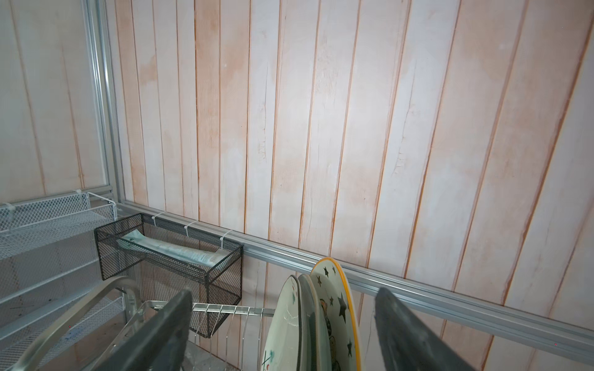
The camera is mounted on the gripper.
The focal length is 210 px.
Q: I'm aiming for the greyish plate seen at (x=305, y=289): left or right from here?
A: Right, I think.
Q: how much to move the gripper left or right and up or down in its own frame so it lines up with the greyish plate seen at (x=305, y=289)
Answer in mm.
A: The gripper should go 21 millimetres right and 114 millimetres down.
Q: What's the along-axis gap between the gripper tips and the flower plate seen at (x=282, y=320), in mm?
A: Roughly 118 millimetres.
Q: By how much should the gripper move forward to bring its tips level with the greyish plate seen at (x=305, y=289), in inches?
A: About 3.7 inches.
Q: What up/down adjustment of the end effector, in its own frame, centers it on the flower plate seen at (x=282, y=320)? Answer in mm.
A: The gripper's vertical error to the flower plate seen at (x=282, y=320), expressed in its own frame, is 205 millimetres down.
